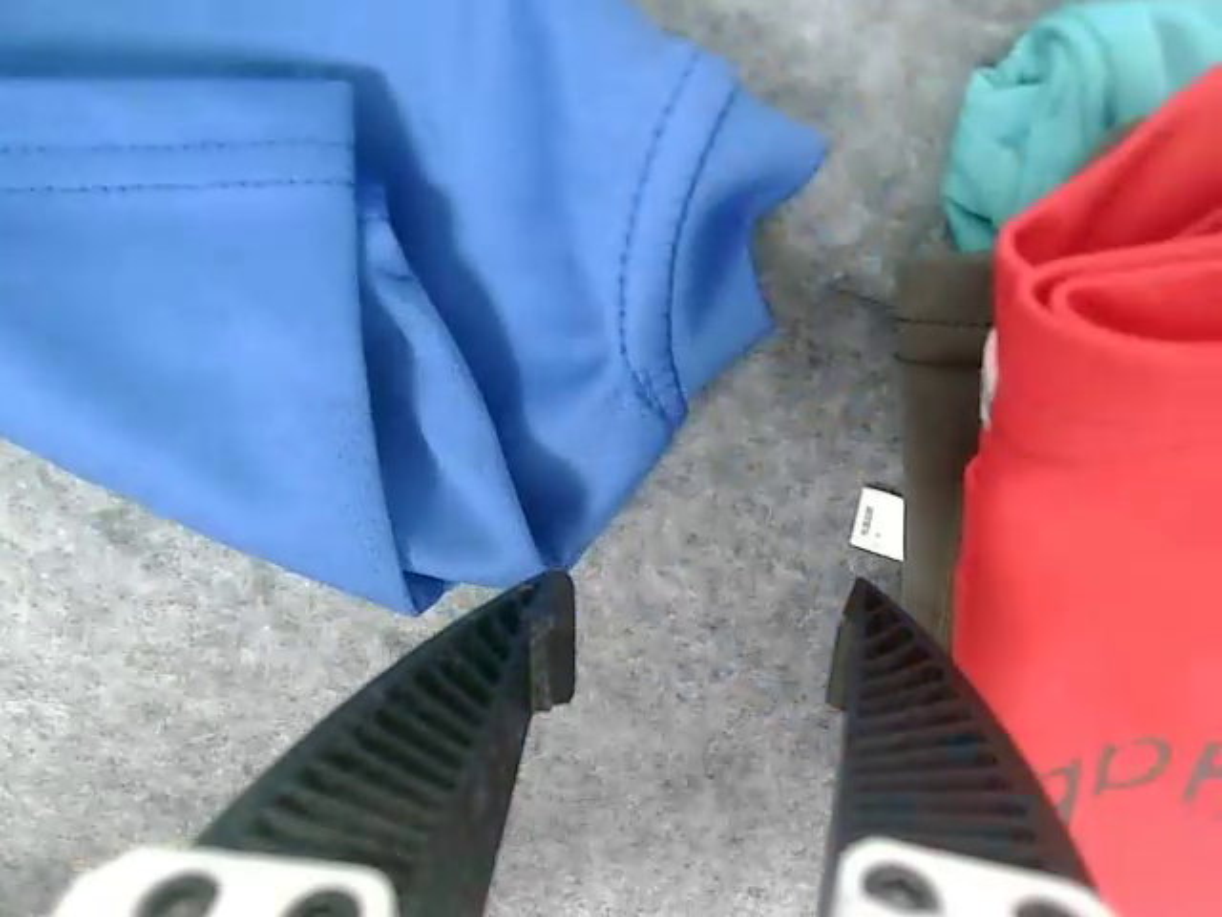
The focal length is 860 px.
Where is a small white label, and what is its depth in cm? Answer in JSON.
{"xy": [881, 520], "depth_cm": 18.5}
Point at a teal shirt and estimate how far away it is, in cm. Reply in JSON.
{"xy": [1070, 94], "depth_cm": 13.6}
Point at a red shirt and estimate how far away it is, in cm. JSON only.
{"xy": [1096, 497], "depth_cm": 10.6}
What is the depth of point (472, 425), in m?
0.159
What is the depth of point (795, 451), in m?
0.182
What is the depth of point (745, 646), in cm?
20.0
